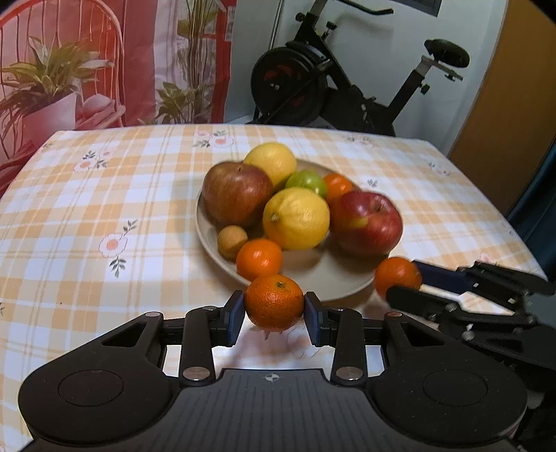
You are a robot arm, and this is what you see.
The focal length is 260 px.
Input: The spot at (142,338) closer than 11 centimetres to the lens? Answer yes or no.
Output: yes
